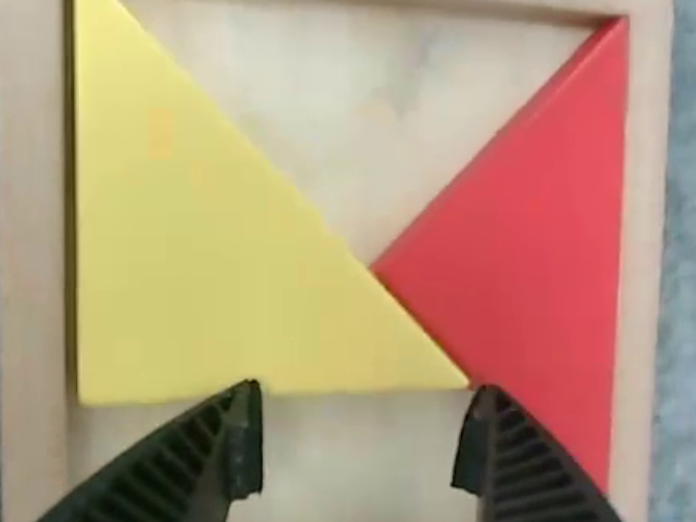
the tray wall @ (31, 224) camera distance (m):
0.117
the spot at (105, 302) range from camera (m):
0.120
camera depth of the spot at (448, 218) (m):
0.139
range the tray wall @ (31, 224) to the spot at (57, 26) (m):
0.032
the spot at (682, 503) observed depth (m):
0.163
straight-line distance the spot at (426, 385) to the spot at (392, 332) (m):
0.012
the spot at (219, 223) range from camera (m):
0.124
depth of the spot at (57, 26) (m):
0.117
